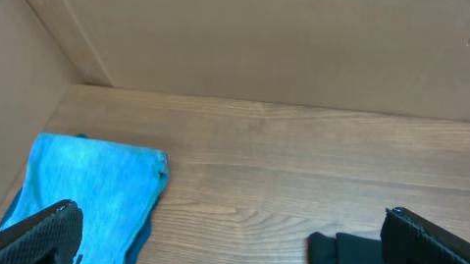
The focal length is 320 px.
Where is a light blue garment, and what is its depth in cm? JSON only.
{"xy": [108, 175], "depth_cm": 55.5}
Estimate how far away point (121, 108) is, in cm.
76.0
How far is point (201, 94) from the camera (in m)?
0.761
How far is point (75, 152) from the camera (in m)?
0.573
